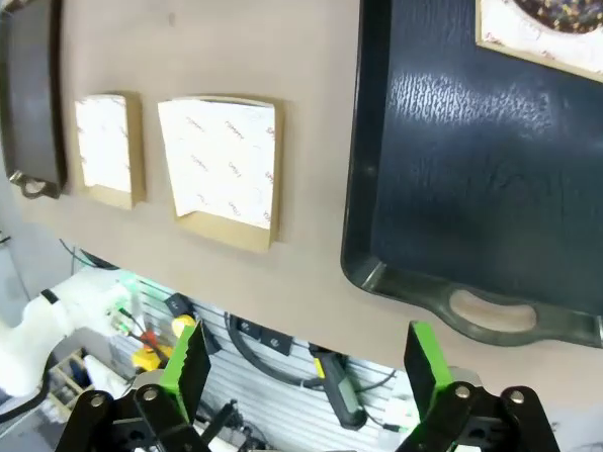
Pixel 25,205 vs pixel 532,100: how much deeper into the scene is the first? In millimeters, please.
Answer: 423
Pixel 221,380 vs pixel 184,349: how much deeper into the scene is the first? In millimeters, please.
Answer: 634
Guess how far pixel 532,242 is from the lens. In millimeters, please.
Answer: 260
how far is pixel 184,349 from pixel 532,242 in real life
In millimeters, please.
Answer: 272
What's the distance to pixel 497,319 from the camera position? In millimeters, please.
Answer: 285
